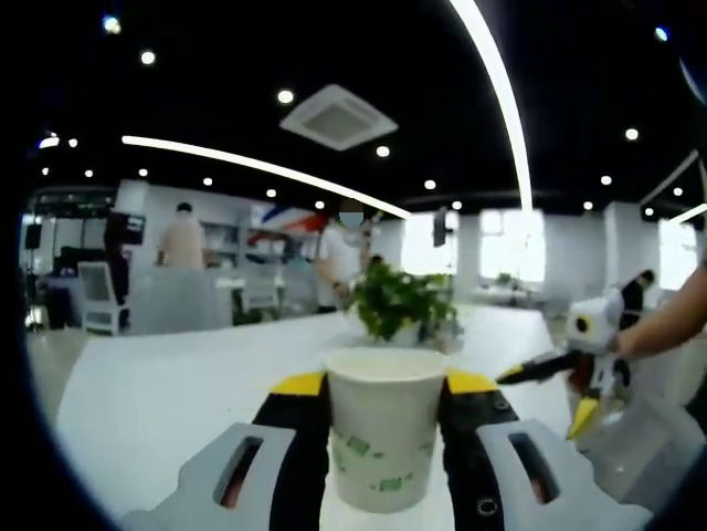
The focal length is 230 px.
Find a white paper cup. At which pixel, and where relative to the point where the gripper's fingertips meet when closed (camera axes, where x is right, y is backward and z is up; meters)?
[386, 433], offset (0.006, 0.047, -0.013)

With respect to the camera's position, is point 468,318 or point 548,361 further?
point 468,318

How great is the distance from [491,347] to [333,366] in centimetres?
90.4

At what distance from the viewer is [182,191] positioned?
3.35 meters

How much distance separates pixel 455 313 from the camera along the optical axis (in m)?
0.80

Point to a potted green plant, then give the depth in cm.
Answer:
(404, 300), 71.0 cm

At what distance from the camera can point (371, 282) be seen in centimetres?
75.5

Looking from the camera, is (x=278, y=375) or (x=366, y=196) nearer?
(x=278, y=375)

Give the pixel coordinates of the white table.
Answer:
(166,398)

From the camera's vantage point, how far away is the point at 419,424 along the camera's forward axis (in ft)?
0.26

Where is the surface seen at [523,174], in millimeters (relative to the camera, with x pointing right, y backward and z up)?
(2156, -2805, 1456)

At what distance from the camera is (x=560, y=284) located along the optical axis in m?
3.97

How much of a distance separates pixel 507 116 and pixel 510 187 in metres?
2.82

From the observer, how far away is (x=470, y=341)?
925 mm

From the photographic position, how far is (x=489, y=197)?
14.578ft

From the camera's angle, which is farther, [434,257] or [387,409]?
[434,257]

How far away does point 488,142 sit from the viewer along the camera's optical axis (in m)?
2.74

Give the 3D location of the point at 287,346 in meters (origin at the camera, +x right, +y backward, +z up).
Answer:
(-0.320, -0.764, -0.264)

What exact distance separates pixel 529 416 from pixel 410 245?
18.868 ft

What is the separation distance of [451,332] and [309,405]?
76.7cm
